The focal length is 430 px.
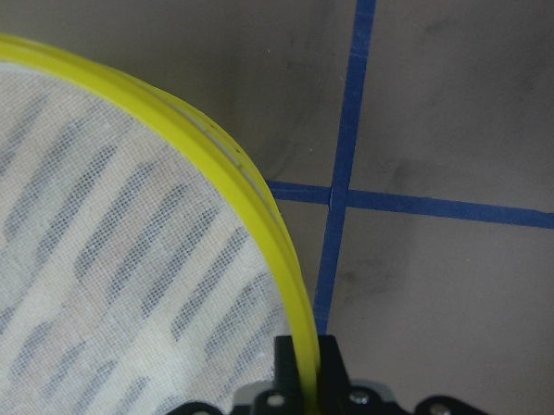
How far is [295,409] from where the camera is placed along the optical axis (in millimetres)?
109

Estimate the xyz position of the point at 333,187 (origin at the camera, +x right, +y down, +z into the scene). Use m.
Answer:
(0.032, -0.011, 0.241)

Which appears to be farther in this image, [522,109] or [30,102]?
[522,109]

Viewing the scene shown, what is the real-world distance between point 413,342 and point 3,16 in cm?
29.3

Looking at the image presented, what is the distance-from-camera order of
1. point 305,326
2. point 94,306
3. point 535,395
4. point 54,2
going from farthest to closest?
point 535,395, point 54,2, point 94,306, point 305,326

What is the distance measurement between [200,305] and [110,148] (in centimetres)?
6.4

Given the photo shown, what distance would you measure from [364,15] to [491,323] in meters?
0.196

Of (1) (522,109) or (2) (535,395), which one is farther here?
(2) (535,395)

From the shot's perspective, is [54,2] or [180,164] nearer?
[180,164]

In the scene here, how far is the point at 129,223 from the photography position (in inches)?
5.95

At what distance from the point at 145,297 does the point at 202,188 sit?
0.047 m

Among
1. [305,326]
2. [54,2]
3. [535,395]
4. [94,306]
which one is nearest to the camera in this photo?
[305,326]

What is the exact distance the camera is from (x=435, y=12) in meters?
0.223

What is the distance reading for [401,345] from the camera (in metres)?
0.264

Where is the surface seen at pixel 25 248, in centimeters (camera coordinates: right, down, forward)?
(-9.0, 1.5, 15.2)

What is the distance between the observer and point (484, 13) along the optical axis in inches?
8.81

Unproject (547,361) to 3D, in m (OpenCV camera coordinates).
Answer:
(0.170, 0.097, 0.269)

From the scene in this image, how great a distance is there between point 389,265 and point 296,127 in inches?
3.83

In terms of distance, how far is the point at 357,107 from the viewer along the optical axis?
0.232 m

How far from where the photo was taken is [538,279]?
0.257m

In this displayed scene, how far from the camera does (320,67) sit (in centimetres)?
22.7

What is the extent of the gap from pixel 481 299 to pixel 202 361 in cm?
18.0

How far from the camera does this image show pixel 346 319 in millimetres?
259
